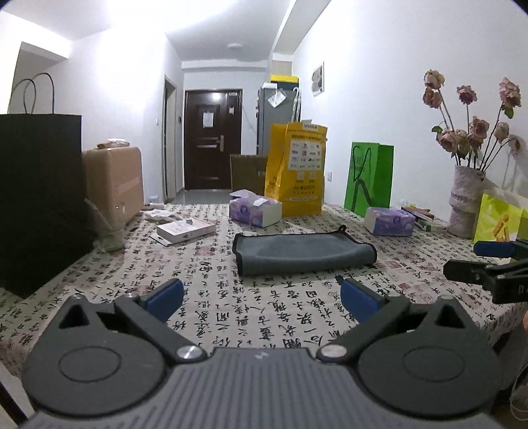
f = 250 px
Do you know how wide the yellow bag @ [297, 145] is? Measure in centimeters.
19.5 centimeters
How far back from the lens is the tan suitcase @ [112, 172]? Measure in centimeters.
53.8 centimeters
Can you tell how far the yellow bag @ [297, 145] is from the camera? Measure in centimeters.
73.1 centimeters
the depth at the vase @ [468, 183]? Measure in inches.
23.3 inches
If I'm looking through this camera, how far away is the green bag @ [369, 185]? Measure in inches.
32.0 inches
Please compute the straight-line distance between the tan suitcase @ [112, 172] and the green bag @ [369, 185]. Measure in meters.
0.809 meters
